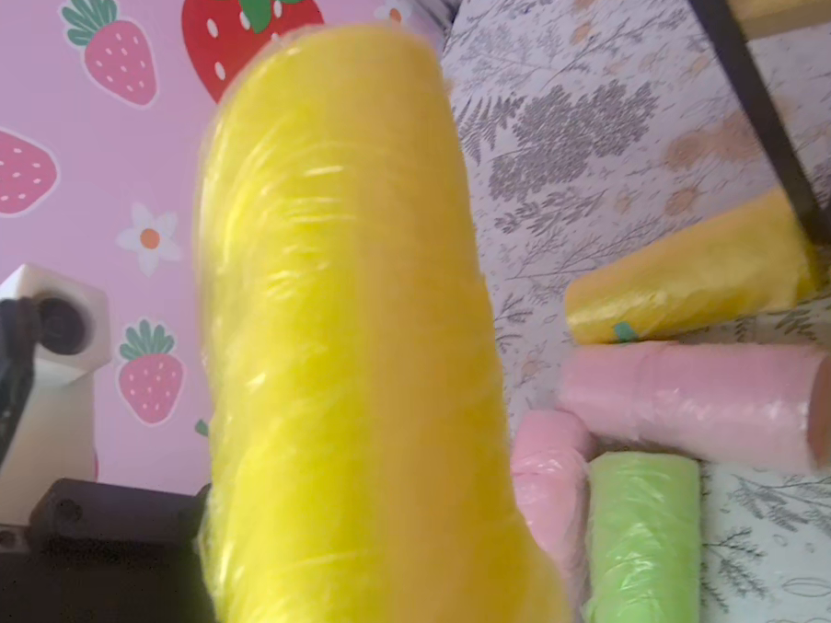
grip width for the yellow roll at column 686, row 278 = 6 cm
